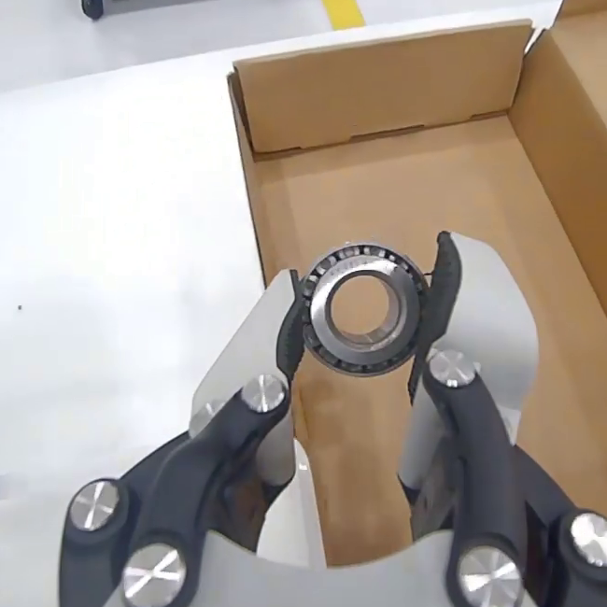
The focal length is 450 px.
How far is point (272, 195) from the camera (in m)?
0.309
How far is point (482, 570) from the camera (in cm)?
5.6
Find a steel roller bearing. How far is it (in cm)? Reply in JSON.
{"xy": [371, 353], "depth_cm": 12.3}
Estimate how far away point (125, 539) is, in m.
0.068
